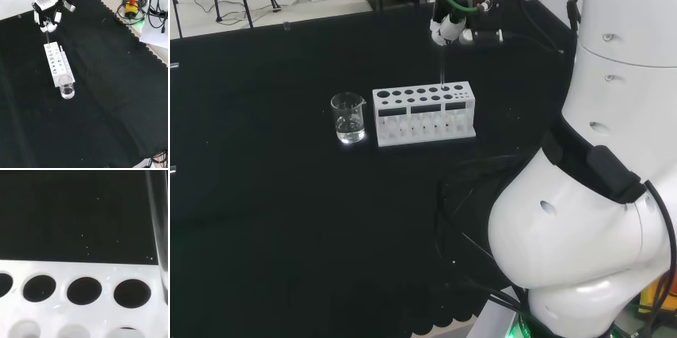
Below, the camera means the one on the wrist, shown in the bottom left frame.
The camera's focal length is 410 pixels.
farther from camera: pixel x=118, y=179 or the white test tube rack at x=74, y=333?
pixel x=118, y=179

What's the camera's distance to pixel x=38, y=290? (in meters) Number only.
0.273

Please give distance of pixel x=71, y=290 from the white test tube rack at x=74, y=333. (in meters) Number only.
0.029

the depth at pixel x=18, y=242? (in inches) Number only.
16.3

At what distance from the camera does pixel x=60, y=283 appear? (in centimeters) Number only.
25.7

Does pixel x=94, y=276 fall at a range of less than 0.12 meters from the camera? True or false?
false

